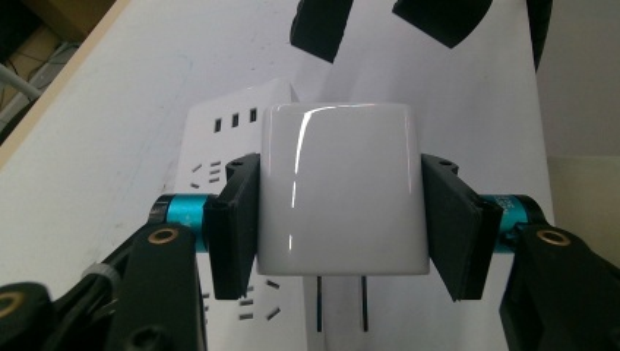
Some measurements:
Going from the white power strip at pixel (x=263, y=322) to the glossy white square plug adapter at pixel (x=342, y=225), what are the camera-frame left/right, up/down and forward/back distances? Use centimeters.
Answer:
right: 3.0 cm, up: 5.8 cm, back: 7.4 cm
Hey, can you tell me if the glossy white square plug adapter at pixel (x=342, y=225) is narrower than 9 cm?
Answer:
yes
